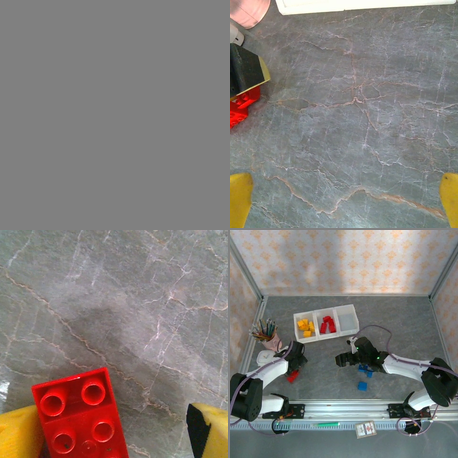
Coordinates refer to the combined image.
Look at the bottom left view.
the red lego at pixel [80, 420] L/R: Left
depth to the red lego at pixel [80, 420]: 7.3 cm
